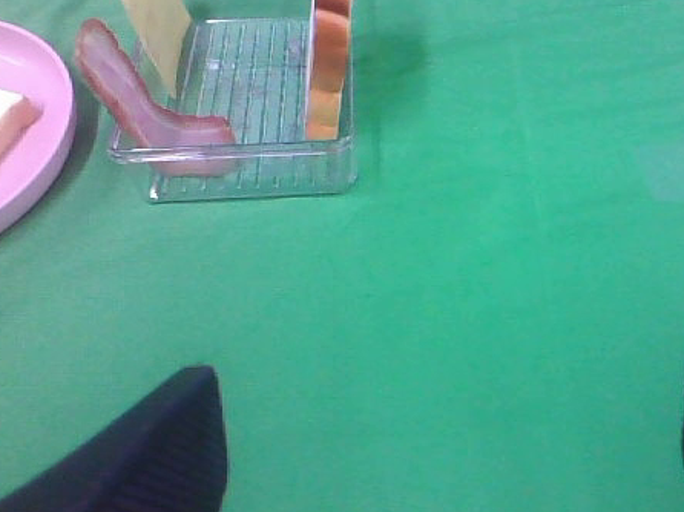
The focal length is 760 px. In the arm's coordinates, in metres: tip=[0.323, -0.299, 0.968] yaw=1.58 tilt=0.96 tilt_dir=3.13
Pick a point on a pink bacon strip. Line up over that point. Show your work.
Pink bacon strip: pixel (155, 126)
Going straight down, the gripper lands: below the image
Offset right in the image ~ -0.153 m
Offset up in the image ~ 0.253 m
Image right, in the arm's axes = (cos(yaw), sin(yaw)) = (cos(1.58), sin(1.58)) = (-0.009, 1.000)
Image up, in the arm's axes = (-sin(yaw), cos(yaw)) = (-1.000, -0.009)
Move = offset right * image right + offset up * image up = -0.153 * (-0.009, 1.000) + 0.253 * (-1.000, -0.009) = (-0.252, -0.155) m
Goal = tip + move = (0.323, -0.299) + (-0.252, -0.155) = (0.071, -0.454) m
Length of the move = sqrt((-0.252)**2 + (-0.155)**2) = 0.296 m
Lined up to begin with (within 0.02 m)? 0.296 >= 0.02, so no
